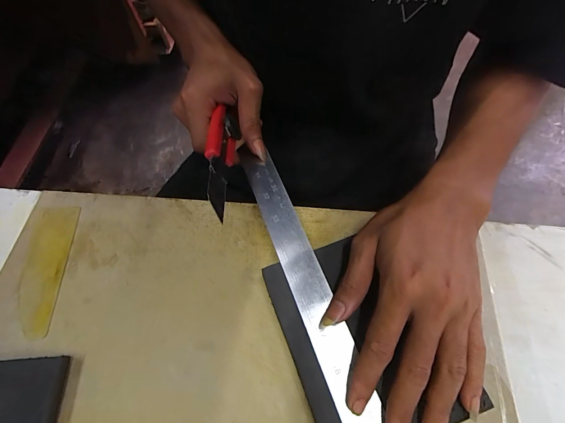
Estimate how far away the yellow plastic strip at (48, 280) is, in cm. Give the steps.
Edges: (62, 206), (26, 337)
True size ≈ 12.8 cm
Size in pixels = √((62 - 26)² + (337 - 206)²) = 136 px
Focal length ≈ 290 px
Depth = focal length · true size / size in pixels = 290 · 12.8 / 136 = 27.3 cm
